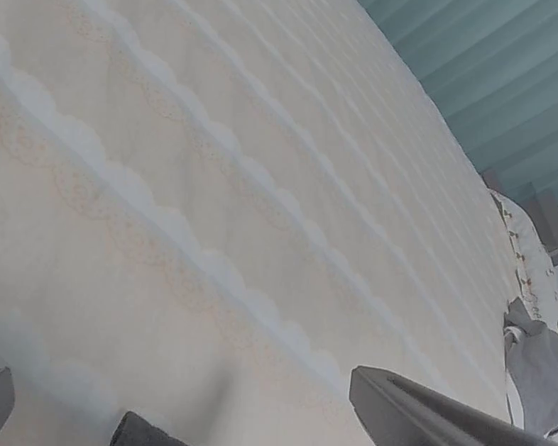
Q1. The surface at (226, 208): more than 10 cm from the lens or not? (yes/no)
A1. Yes

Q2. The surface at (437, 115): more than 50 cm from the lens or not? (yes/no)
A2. Yes

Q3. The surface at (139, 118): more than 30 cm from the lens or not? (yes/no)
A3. No

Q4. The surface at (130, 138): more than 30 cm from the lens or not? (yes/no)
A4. No

